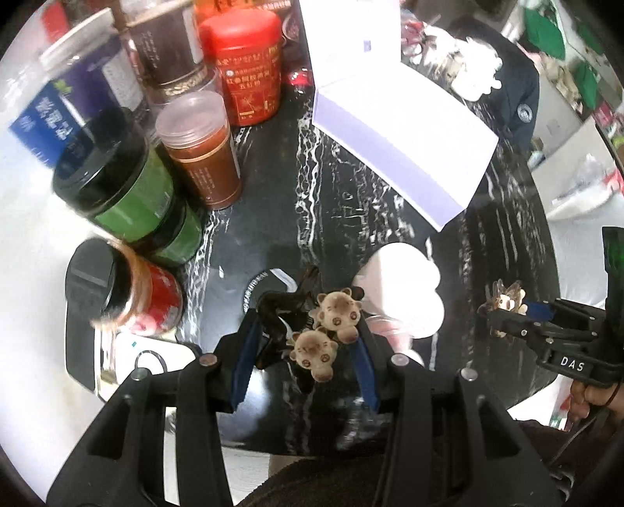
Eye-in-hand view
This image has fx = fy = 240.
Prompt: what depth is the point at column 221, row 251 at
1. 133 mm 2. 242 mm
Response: 2.

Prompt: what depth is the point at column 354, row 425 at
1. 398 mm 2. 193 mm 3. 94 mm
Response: 2.

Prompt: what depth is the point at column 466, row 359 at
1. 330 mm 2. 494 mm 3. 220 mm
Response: 3.

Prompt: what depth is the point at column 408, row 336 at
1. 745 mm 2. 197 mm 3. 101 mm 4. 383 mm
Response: 2.

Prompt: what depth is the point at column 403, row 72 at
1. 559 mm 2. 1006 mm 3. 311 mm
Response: 3.

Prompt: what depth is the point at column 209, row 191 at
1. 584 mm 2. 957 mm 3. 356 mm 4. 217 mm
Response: 4.

